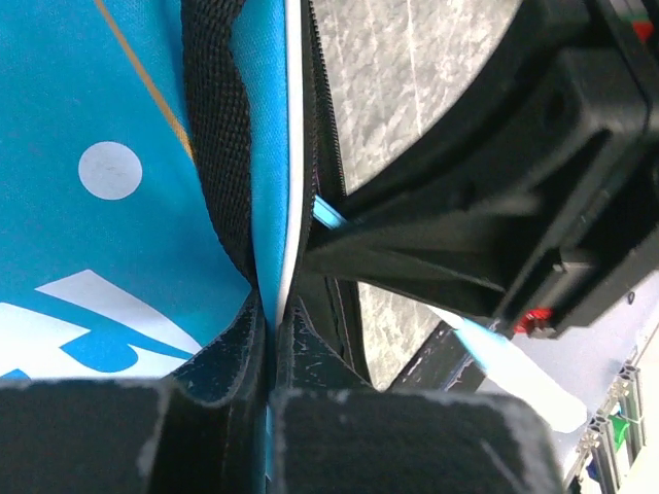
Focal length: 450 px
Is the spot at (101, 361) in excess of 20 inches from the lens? No.
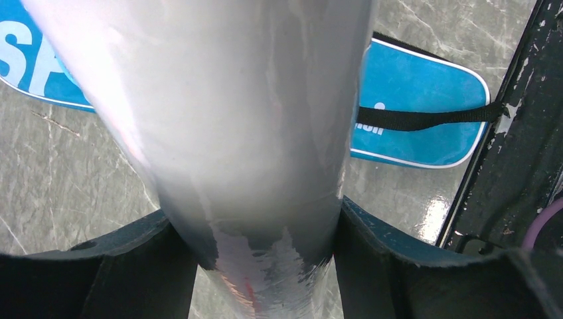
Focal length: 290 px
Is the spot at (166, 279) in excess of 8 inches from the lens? No.
